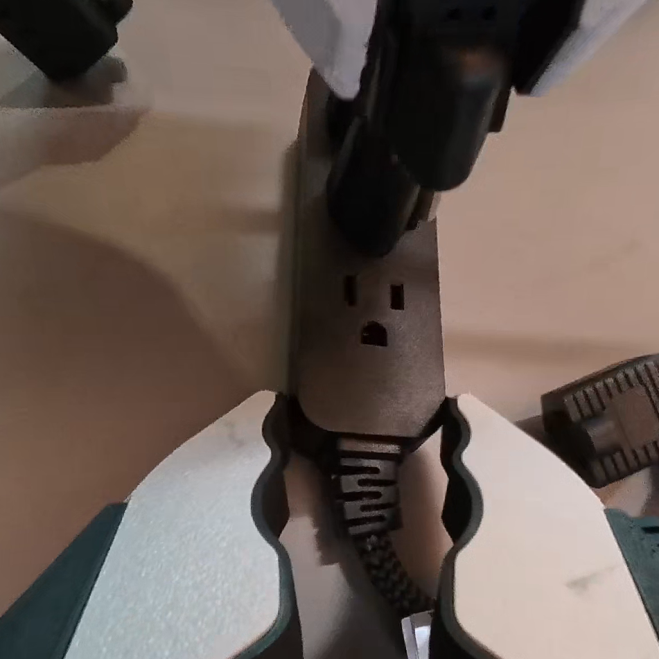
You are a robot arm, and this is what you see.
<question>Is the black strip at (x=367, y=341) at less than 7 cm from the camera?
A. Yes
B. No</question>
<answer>B</answer>
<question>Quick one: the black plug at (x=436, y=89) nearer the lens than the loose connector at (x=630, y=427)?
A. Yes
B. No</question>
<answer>A</answer>
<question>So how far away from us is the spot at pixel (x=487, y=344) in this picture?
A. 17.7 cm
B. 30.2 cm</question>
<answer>A</answer>
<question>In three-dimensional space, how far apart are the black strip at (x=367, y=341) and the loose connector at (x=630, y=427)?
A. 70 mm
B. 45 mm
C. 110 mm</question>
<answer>A</answer>
